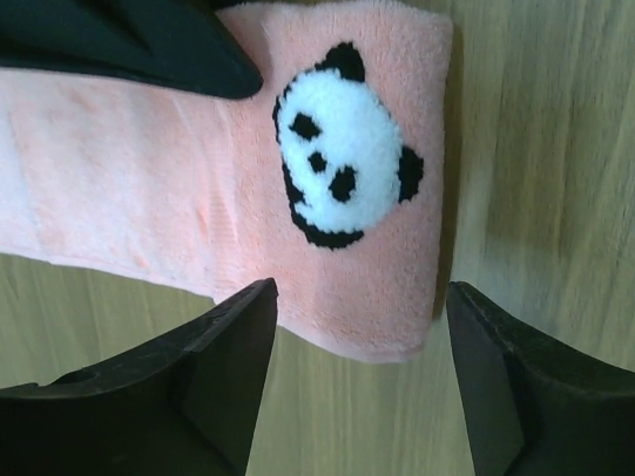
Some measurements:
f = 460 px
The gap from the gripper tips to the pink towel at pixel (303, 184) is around 40 mm.
